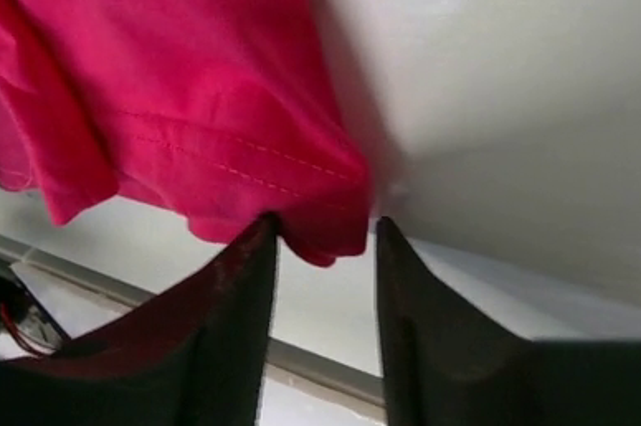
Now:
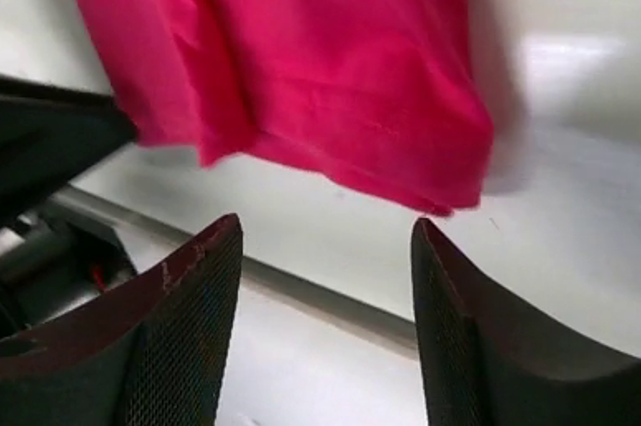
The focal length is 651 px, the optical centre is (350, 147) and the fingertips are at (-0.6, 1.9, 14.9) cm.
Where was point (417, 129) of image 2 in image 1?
[279, 172]
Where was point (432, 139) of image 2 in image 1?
[298, 182]
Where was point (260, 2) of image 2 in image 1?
[84, 31]
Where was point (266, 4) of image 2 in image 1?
[91, 34]
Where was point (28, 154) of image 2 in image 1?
out of view
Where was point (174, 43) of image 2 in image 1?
out of view
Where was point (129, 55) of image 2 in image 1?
out of view
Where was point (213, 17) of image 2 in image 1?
[42, 48]
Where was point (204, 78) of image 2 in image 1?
[37, 123]
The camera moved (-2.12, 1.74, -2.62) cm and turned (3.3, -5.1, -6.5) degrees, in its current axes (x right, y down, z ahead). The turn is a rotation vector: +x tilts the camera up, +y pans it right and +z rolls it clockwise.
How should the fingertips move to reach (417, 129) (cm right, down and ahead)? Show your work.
In image 1: (279, 172)
Lens distortion: small
Corrected for the turn = (279, 172) rotated by (-3.3, 5.1, 6.5) degrees = (332, 204)
Disparity in x = 332 − 417 = -85 px
Pixels from centre = 332 − 350 = -18 px
Depth = (focal length × move right − pixels from centre × move ahead) / disparity = (651 × (-2.12) − (-18) × (-2.62)) / (-85) = (-1380.12 − 47.16) / (-85) = -1427.28 / (-85) = 16.8 cm
Right of the camera = (x − centre x) × depth / focal length = (417 − 350) × 16.8 / 651 = 1.7 cm
Down from the camera = (y − centre y) × depth / focal length = (129 − 147) × 16.8 / 651 = -0.5 cm
Offset = (right, down, depth) − fingertips = (1.7, -0.5, 16.8) − (-0.6, 1.9, 14.9) = (2.3, -2.4, 1.9) cm
Between the fingers? no
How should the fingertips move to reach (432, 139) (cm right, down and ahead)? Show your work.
In image 1: (298, 182)
Lens distortion: small
Corrected for the turn = (298, 182) rotated by (-3.3, 5.1, 6.5) degrees = (350, 217)
Disparity in x = 350 − 432 = -82 px
Pixels from centre = 350 − 350 = 0 px
Depth = (focal length × move right − pixels from centre × move ahead) / disparity = (651 × (-2.12) − 0 × (-2.62)) / (-82) = (-1380.12 − 0) / (-82) = -1380.12 / (-82) = 16.8 cm
Right of the camera = (x − centre x) × depth / focal length = (432 − 350) × 16.8 / 651 = 2.1 cm
Down from the camera = (y − centre y) × depth / focal length = (139 − 147) × 16.8 / 651 = -0.2 cm
Offset = (right, down, depth) − fingertips = (2.1, -0.2, 16.8) − (-0.6, 1.9, 14.9) = (2.7, -2.1, 1.9) cm
Between the fingers? no
